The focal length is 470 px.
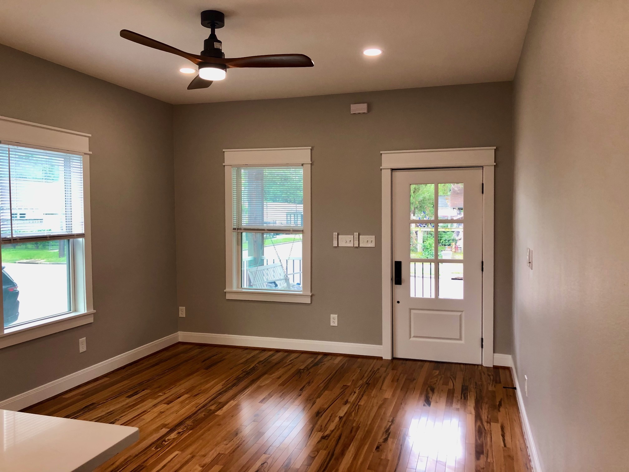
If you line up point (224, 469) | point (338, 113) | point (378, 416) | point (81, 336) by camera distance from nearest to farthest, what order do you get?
point (224, 469) → point (378, 416) → point (81, 336) → point (338, 113)

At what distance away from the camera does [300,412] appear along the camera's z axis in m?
3.47

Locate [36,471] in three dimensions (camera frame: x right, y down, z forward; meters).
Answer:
(-0.65, 0.55, 1.09)

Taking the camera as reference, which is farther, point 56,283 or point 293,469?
point 56,283

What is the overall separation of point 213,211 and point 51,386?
2.32 meters

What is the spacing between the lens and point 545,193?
92.0 inches

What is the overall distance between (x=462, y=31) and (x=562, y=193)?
1.80 meters

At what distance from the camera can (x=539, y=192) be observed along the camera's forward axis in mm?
2574

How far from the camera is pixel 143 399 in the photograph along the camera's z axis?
3.75 metres

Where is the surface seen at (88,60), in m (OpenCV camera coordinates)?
(-1.81, -1.41, 3.74)

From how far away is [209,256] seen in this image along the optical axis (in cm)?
530

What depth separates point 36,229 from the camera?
12.1 ft

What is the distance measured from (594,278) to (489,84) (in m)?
3.53

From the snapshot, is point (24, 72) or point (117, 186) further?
point (117, 186)

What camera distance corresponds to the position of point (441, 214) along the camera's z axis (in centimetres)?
457

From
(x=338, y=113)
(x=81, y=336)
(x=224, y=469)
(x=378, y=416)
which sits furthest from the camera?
(x=338, y=113)

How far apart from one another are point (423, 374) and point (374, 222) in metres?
1.54

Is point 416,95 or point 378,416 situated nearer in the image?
point 378,416

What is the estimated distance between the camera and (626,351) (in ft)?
3.51

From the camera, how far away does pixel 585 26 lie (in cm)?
148

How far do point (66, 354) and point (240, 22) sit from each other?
301cm

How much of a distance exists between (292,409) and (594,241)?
8.90 feet

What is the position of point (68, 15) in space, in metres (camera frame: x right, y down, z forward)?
(-1.54, -1.38, 2.93)
